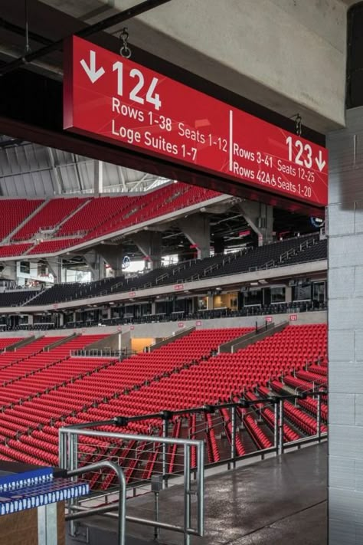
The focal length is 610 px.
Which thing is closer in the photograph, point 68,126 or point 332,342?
point 68,126

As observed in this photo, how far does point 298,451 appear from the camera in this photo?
8336mm

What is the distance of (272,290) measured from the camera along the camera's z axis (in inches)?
1206

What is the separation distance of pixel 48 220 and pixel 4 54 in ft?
156

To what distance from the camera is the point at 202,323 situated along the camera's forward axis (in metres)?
31.1

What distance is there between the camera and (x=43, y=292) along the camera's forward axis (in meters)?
47.7

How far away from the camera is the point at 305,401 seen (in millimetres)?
13406

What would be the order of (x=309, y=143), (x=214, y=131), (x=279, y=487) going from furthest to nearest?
(x=279, y=487)
(x=309, y=143)
(x=214, y=131)

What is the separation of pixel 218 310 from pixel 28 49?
2902 cm

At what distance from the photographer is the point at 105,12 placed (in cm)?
338

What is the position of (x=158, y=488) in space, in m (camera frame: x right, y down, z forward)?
(-0.19, 1.74, 4.90)

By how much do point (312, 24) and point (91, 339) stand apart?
33255mm

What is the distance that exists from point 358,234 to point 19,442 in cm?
1417

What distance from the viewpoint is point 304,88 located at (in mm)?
4672

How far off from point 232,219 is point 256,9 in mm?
36292

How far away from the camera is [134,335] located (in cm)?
3559

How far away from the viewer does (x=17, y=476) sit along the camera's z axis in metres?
2.77

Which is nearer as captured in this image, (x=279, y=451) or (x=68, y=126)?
(x=68, y=126)

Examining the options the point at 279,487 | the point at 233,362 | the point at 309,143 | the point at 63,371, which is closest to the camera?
the point at 309,143

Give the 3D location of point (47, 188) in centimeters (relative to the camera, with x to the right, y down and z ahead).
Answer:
(-1225, -761, 5547)

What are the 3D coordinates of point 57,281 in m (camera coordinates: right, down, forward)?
(-10.10, 0.75, 49.72)

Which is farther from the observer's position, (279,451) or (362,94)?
(279,451)

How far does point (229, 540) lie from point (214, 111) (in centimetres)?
321
